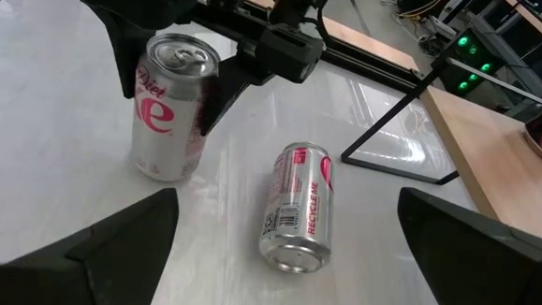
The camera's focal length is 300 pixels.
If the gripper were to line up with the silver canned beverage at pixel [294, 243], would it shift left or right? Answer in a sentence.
The side of the gripper that the silver canned beverage at pixel [294, 243] is on is the right.
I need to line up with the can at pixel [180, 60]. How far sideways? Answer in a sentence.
The side offset from the fingertips to the can at pixel [180, 60] works out to 66 millimetres to the left.
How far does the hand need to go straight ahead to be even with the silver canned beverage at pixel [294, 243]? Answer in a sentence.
Moving straight along its axis, the tool tip reaches the level of the silver canned beverage at pixel [294, 243] after 112 millimetres.
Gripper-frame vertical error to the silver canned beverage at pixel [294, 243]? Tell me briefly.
Go 100 millimetres down.
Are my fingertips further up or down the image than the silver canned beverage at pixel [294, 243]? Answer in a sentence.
In the image, the fingertips appear further up.
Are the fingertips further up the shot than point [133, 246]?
Yes.
